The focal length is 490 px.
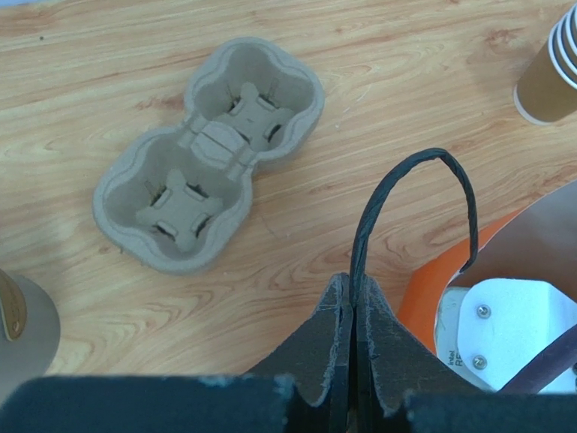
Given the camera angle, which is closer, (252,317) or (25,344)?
(25,344)

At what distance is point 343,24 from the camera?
0.529 meters

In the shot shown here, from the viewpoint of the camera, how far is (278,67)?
1.425 ft

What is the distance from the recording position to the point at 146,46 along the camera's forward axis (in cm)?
49.8

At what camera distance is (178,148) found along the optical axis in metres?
0.416

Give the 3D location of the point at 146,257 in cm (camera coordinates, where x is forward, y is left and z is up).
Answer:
(37.6, 10.2, -3.1)

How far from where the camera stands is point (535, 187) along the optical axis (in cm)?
49.4

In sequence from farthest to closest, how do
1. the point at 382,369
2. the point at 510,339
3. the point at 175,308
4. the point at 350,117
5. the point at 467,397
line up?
the point at 350,117 > the point at 175,308 > the point at 510,339 > the point at 382,369 > the point at 467,397

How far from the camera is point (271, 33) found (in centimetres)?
51.6

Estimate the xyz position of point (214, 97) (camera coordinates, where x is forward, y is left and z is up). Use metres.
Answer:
(0.437, 0.062, 0.103)

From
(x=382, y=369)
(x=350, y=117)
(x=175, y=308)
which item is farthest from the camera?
(x=350, y=117)

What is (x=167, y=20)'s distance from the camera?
0.509 metres

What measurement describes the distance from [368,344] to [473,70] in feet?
1.697

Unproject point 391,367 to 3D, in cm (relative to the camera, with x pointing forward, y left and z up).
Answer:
(7.7, -1.7, -2.4)

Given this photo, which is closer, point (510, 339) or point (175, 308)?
point (510, 339)

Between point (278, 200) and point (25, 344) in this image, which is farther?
point (278, 200)

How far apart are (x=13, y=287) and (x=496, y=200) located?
1.395 ft

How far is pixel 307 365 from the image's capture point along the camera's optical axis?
0.079 meters

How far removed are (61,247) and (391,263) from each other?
28.7 centimetres

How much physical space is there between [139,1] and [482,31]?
1.225 feet

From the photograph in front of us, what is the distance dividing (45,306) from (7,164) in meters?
0.137

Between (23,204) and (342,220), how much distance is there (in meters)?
0.274

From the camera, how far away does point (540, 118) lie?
1.667ft
